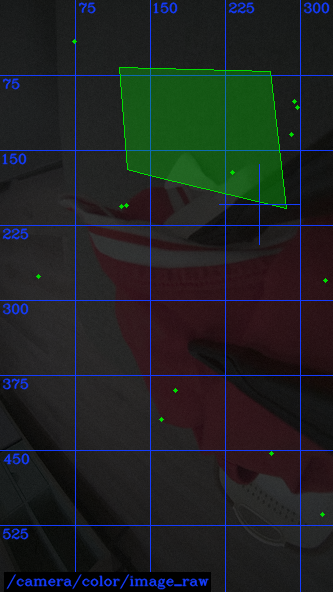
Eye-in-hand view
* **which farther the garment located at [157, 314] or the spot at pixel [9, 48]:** spot at pixel [9, 48]
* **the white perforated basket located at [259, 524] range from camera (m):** 0.51
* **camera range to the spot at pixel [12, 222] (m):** 1.44
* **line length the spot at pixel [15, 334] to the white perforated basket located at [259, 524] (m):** 1.91
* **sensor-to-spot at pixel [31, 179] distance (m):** 1.17
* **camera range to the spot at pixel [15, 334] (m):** 1.80
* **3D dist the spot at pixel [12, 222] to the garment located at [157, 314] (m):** 1.70
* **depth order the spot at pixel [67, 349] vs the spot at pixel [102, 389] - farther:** spot at pixel [67, 349]
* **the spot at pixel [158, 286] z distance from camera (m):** 0.09
